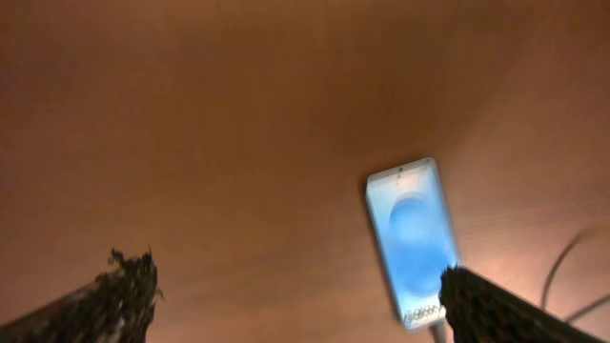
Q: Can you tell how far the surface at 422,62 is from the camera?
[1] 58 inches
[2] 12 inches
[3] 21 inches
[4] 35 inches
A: 2
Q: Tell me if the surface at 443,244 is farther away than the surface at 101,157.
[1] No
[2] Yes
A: 2
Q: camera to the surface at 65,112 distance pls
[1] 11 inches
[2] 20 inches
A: 1
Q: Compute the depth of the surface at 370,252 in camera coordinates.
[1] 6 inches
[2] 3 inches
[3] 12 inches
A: 3
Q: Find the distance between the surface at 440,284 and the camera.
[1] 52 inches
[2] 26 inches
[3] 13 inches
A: 3
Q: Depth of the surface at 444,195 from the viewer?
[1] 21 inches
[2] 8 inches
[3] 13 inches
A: 3
